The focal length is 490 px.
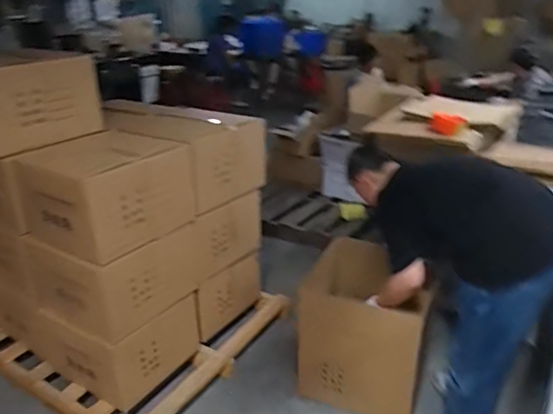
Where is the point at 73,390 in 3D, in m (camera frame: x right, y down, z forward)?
(-0.731, 0.661, 1.714)

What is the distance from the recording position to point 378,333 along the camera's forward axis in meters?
1.683

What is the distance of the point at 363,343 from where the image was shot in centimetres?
169.9

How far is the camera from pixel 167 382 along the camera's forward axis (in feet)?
5.902

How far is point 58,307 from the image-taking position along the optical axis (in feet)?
5.334

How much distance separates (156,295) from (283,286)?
2.994ft

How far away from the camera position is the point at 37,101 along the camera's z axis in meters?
1.443

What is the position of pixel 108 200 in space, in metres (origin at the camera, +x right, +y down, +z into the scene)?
(-0.483, -0.019, 1.374)

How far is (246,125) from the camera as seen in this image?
5.929ft

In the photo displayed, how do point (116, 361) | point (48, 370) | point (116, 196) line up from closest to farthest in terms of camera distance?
point (116, 196) → point (116, 361) → point (48, 370)

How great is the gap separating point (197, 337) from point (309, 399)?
0.480m

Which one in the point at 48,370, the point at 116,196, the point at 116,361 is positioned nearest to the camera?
the point at 116,196

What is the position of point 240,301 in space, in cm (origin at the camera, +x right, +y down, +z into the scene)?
(-15.3, 40.2, 207.6)

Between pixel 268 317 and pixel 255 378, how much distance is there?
1.109ft

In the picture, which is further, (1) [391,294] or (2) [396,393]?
(2) [396,393]

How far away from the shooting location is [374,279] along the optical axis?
1.789m

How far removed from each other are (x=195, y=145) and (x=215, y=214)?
0.279m

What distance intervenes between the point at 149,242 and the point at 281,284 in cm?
103.0

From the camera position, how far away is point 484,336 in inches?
52.90

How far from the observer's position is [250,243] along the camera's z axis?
6.579 feet

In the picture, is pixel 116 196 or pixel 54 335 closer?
pixel 116 196

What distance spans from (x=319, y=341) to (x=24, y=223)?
1.071 metres
